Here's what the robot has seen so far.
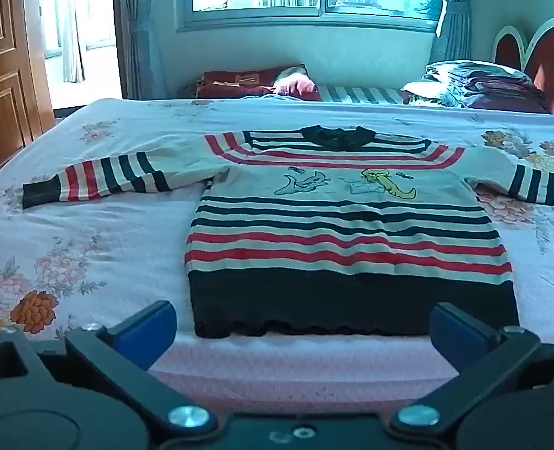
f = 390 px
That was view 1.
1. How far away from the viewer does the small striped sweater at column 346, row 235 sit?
0.51 metres
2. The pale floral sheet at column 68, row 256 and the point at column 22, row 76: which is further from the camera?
The point at column 22, row 76
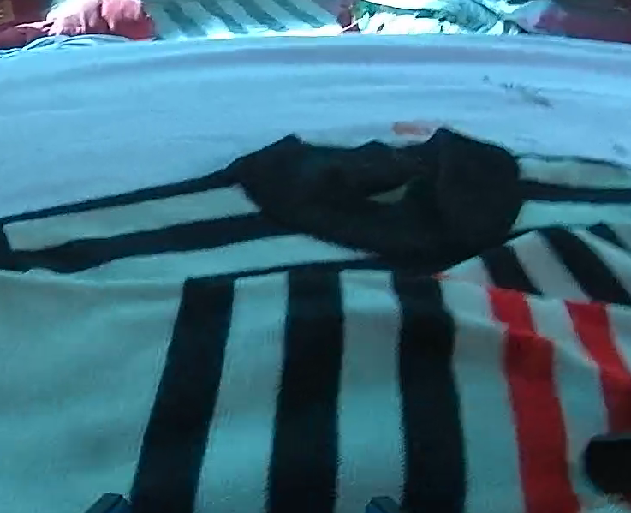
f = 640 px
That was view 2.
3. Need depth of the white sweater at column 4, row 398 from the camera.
0.17 metres
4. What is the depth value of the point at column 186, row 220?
0.28 metres
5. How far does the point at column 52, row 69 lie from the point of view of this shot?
0.43 metres
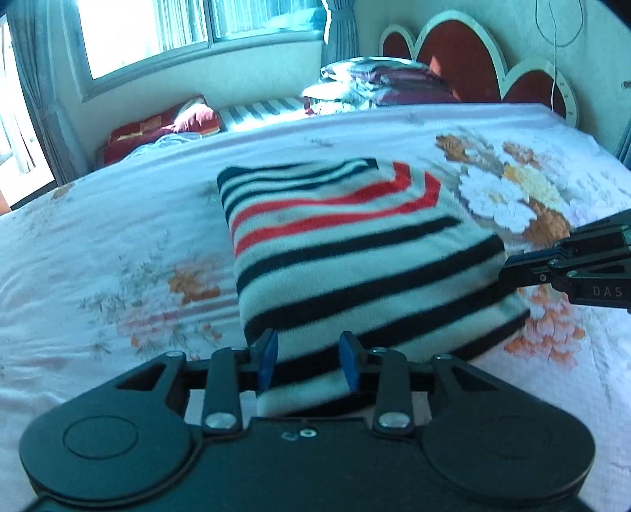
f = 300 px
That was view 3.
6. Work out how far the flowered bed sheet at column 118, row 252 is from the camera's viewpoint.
0.30 metres
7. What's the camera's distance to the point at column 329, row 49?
1.52 metres
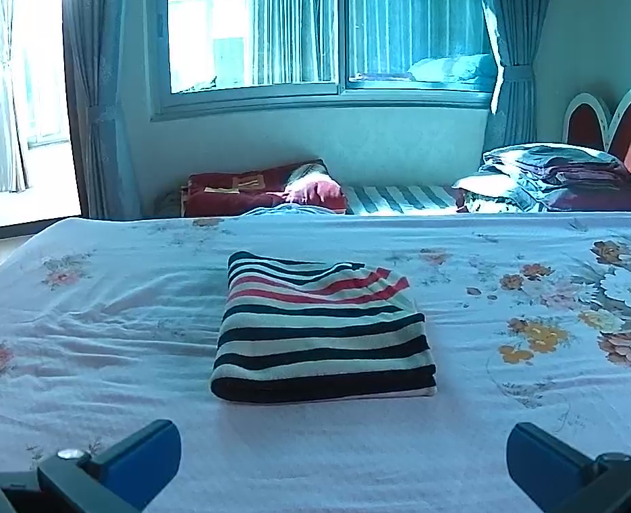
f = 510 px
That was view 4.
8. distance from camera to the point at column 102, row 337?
0.58 metres
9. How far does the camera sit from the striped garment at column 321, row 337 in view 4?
0.51 metres
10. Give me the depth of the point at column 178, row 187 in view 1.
0.63 metres
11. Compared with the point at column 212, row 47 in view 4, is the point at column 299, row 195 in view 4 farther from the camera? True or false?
False
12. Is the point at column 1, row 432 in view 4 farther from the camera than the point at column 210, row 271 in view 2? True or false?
True
